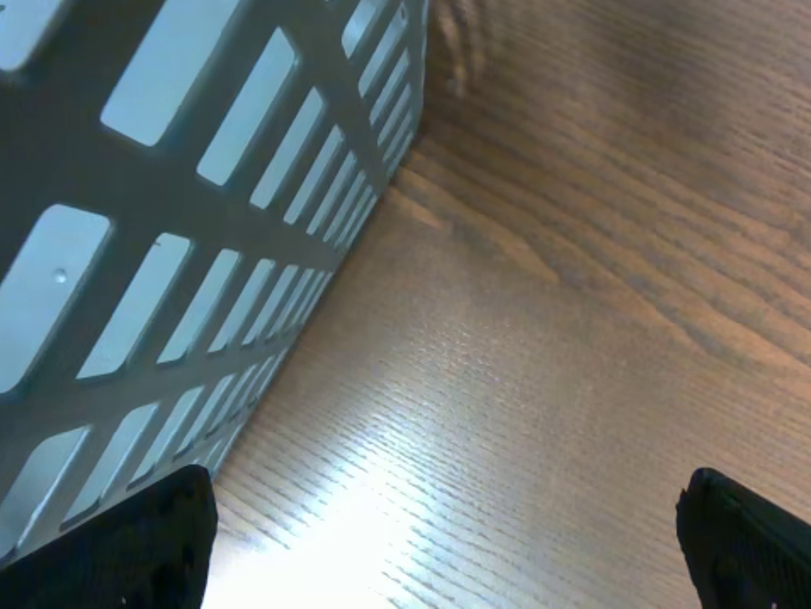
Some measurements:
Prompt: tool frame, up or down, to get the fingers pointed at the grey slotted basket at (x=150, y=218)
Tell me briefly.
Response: Move the gripper up.

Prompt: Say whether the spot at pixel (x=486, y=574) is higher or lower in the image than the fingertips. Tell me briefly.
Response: In the image, the spot at pixel (x=486, y=574) appears lower than the fingertips.

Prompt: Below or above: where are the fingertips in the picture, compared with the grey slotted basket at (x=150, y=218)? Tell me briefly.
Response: In the picture, the fingertips are below the grey slotted basket at (x=150, y=218).

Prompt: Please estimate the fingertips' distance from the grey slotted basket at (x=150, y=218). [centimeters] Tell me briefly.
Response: approx 6.7cm

